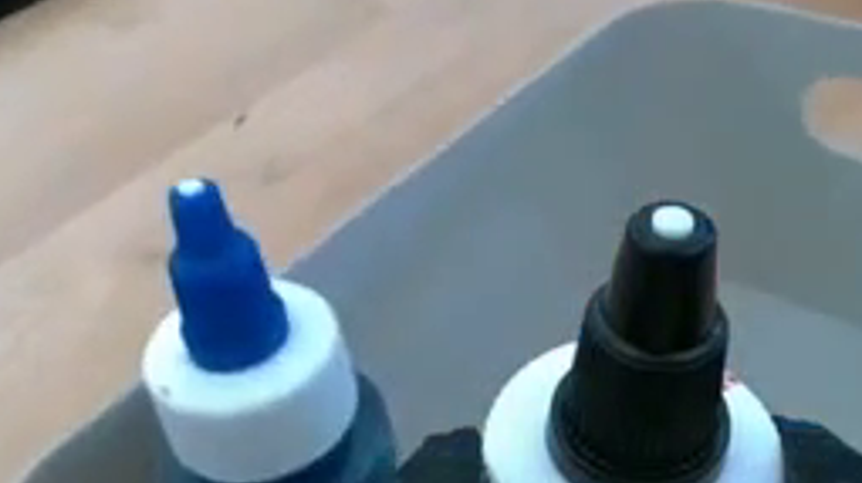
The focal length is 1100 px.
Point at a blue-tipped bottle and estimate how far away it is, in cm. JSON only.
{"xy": [234, 376], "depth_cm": 14.3}
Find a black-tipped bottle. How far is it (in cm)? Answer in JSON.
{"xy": [643, 457], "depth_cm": 9.2}
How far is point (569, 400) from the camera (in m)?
0.10
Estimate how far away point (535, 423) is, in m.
0.10
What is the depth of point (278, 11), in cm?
46.0
